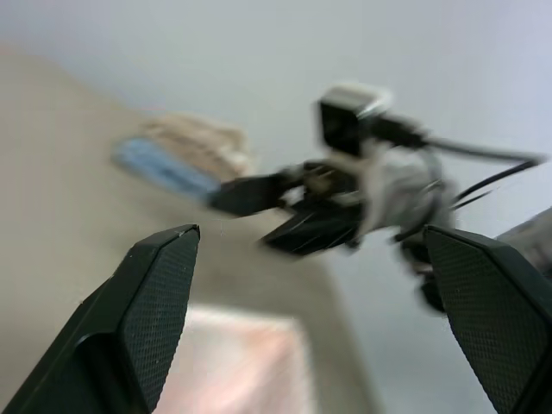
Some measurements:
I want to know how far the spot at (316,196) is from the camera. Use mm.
Approx. 257 millimeters
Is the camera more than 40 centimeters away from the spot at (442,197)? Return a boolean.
False
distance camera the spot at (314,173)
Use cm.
Approx. 26.6 centimeters
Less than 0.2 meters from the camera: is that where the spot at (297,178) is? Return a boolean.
False
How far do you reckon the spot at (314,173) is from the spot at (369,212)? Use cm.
Approx. 5.2 centimeters
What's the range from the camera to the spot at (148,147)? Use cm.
Approx. 45.0 centimeters
